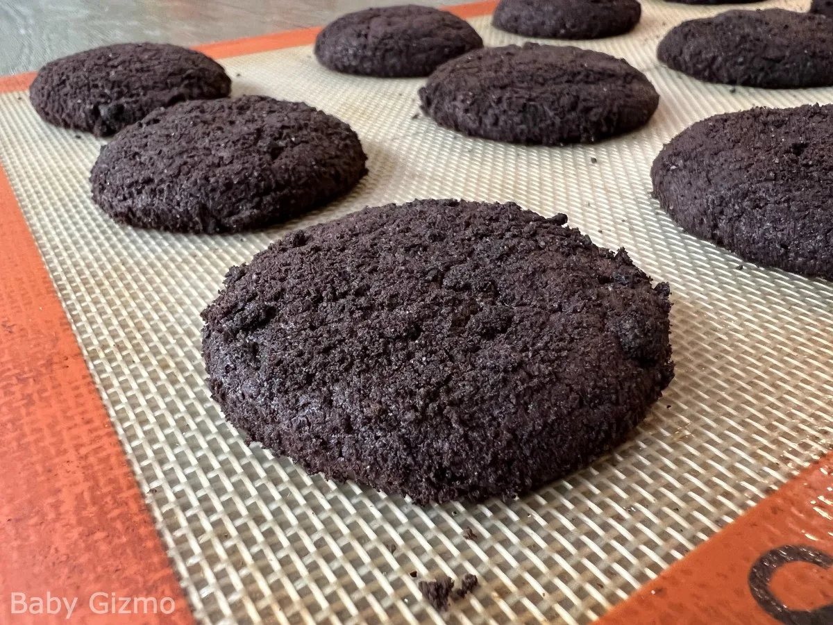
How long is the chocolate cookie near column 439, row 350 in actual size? 71 millimetres
